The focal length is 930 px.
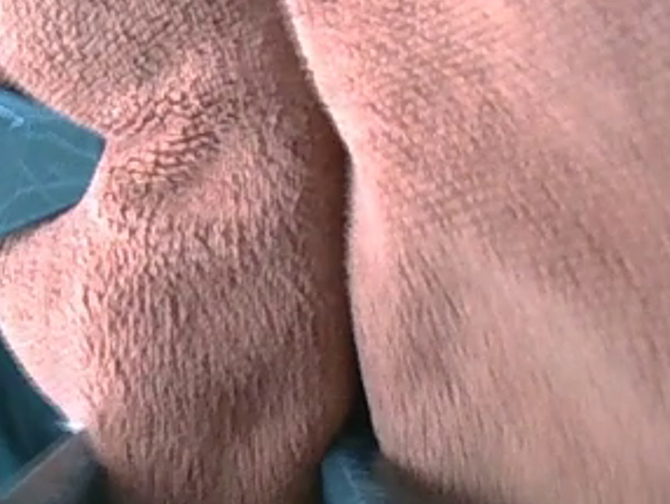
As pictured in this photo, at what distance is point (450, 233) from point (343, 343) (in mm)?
24

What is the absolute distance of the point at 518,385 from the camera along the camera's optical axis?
4.09 inches

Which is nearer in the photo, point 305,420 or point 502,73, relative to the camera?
point 502,73

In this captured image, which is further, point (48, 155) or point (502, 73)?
point (48, 155)

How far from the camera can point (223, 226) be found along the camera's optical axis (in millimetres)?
116

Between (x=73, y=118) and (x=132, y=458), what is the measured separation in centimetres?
4.7

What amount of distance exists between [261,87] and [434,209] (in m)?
0.030

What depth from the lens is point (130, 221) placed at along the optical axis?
0.390 feet

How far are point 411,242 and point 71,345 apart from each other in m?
0.049

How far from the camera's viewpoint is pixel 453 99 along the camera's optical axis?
0.103m

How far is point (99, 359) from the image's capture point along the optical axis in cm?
11.8

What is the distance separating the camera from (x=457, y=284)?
10.5 centimetres

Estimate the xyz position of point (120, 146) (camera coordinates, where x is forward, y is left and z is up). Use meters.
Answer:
(0.123, 0.029, 0.014)

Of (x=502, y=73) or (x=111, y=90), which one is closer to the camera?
(x=502, y=73)

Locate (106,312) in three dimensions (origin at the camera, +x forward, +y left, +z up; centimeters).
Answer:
(11.8, 3.0, -0.8)

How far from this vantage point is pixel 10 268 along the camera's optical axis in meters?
0.137

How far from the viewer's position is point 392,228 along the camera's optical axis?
0.108 m

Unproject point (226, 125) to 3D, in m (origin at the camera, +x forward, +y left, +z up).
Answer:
(0.118, 0.014, 0.016)

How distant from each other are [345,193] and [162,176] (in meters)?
0.024

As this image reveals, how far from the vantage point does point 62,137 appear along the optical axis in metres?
0.129
